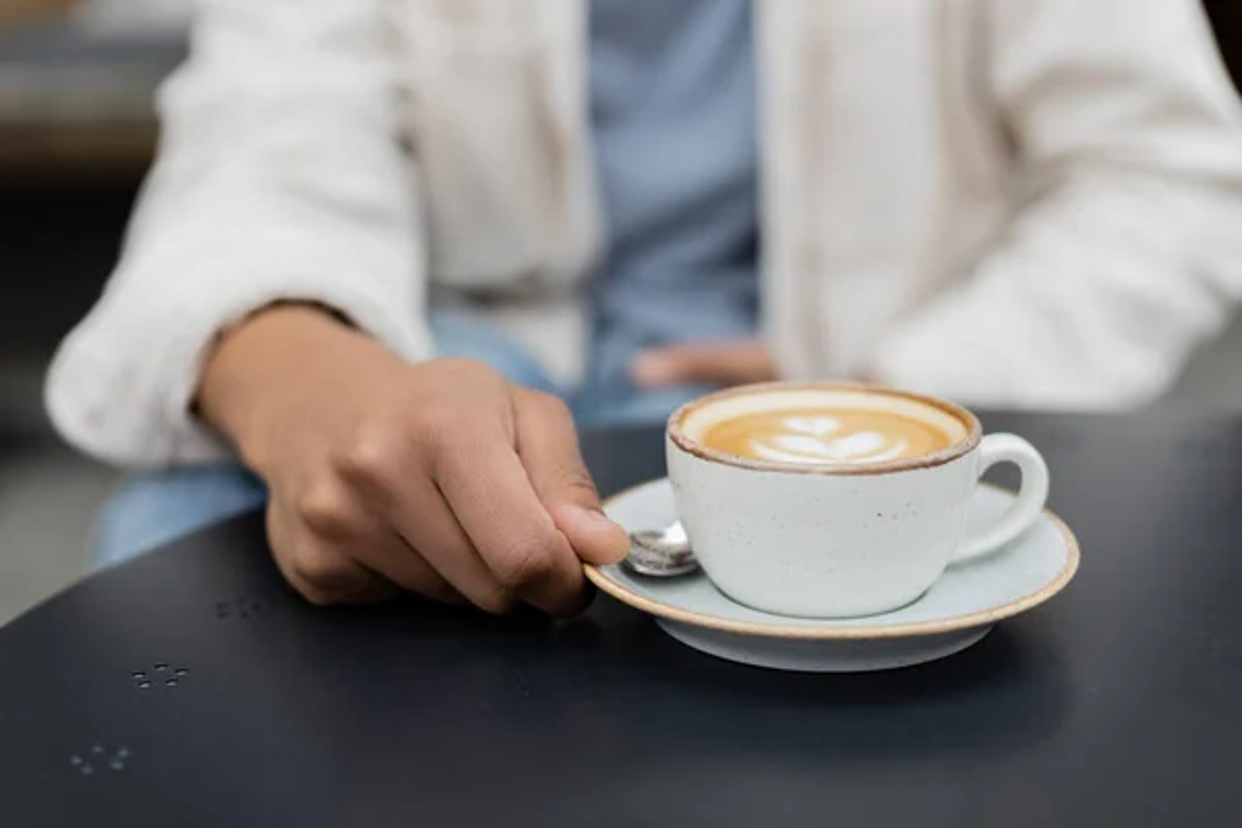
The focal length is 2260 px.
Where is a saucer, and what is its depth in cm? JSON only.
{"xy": [847, 636], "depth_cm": 69.0}
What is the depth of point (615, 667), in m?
0.728
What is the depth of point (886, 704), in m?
0.693
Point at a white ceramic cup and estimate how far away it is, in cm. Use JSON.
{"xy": [841, 504], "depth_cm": 69.8}
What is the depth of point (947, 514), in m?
0.718
